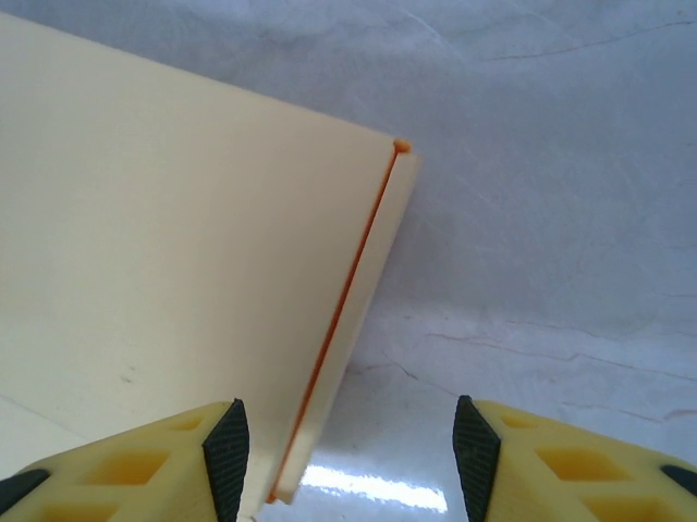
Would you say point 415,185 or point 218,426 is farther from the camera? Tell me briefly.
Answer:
As for point 415,185 and point 218,426, the farther away is point 415,185.
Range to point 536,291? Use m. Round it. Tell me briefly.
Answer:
Point 536,291 has a depth from the camera of 0.15 meters.
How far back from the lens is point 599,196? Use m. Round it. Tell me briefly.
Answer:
From the viewpoint of this photo, point 599,196 is 0.14 meters away.
